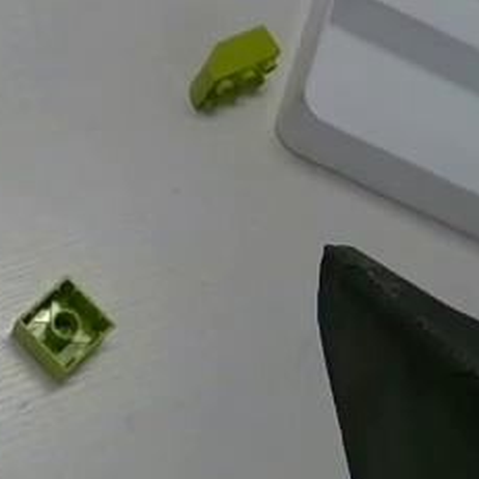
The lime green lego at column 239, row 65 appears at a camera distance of 43.0 centimetres.
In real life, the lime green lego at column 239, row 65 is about 5.2 centimetres long.
